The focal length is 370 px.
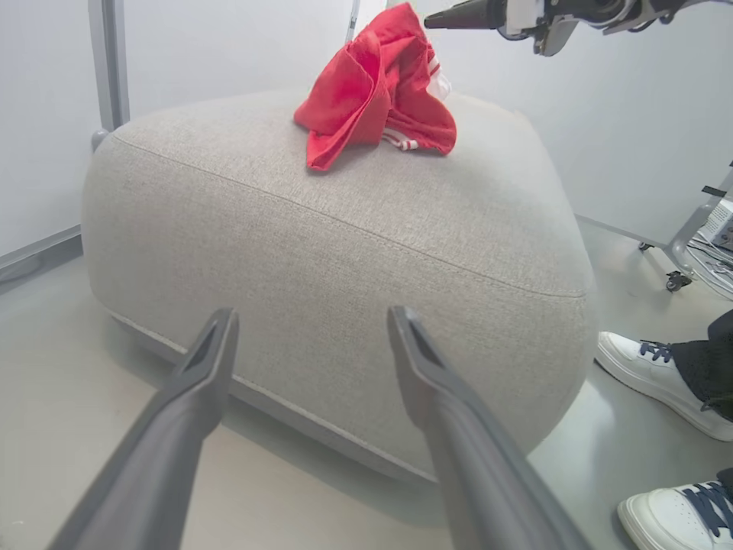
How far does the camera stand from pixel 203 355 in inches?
3.36

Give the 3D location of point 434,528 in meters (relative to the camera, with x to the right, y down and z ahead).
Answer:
(0.084, 0.310, 0.450)

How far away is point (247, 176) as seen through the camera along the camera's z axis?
339mm

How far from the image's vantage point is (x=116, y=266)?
391 millimetres

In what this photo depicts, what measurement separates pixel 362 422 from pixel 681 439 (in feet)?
2.229

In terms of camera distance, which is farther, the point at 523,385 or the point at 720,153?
the point at 720,153

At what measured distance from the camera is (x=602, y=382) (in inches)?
30.85

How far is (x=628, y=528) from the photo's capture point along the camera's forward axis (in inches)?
19.79

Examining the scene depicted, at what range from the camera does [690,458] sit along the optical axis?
26.42 inches

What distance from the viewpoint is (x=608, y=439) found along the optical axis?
2.144 ft

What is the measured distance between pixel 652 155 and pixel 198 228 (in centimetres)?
141.0

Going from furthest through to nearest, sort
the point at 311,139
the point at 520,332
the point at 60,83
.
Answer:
the point at 60,83, the point at 311,139, the point at 520,332

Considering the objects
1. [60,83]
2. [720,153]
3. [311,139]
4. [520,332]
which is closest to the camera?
[520,332]

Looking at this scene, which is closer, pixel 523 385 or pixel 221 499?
pixel 523 385

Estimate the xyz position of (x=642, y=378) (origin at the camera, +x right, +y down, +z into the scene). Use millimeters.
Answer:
(534, 202, 766)

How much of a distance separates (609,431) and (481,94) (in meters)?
1.048

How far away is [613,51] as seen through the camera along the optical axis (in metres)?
1.141

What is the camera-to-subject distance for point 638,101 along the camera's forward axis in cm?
118.3

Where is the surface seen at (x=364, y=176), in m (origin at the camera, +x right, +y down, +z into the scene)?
(-0.003, -0.091, 0.354)

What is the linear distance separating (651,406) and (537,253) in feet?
2.158

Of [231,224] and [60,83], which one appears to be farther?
[60,83]

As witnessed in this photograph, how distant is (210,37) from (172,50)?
120mm

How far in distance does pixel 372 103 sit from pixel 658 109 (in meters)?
1.235
